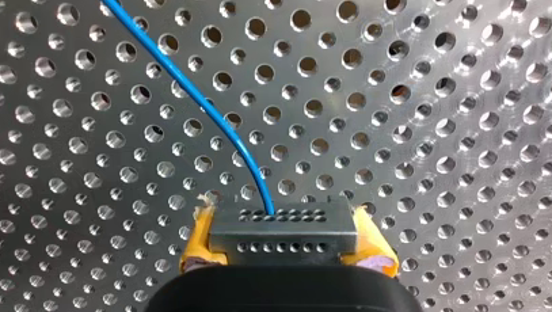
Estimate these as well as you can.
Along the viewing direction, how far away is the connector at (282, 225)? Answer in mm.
Estimated at 120 mm.
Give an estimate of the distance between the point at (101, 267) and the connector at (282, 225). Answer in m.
0.166 m or so.
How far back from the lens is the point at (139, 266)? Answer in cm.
About 23.8 cm from the camera.
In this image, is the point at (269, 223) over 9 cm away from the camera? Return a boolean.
true
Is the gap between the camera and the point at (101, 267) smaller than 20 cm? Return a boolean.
false
